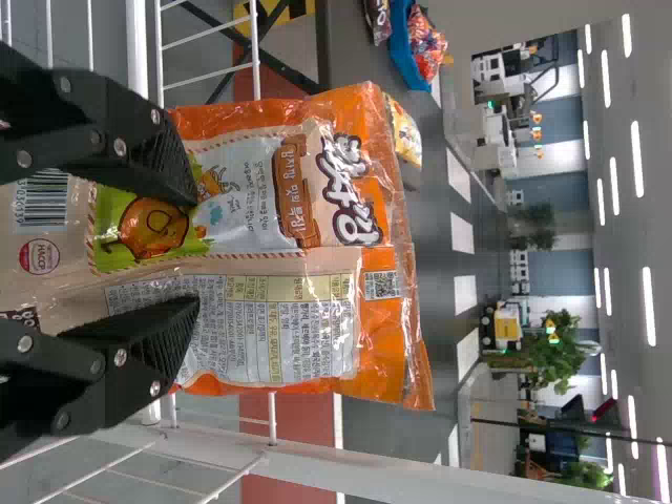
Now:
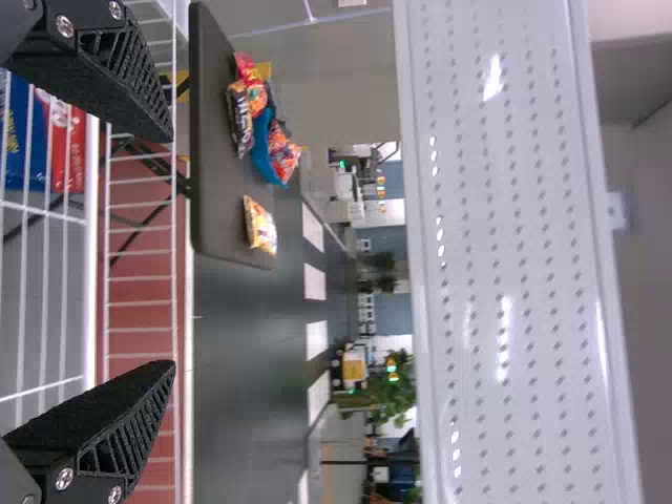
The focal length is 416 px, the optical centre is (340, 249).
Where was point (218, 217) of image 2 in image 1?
hidden
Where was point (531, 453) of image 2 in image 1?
out of view
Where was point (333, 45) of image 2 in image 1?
out of view
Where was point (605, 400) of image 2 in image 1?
out of view
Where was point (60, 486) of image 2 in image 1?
on the gripper
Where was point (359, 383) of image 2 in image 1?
[513, 343]
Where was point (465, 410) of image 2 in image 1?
out of view
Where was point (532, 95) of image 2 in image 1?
out of view
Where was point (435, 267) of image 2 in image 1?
out of view
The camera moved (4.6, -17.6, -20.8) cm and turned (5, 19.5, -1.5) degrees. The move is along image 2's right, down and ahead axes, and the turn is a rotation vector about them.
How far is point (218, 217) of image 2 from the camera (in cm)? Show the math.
In image 1: hidden, so can't triangulate
Depth: about 125.3 cm
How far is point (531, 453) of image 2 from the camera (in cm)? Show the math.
In image 1: out of view, so can't triangulate
Depth: about 36.8 cm
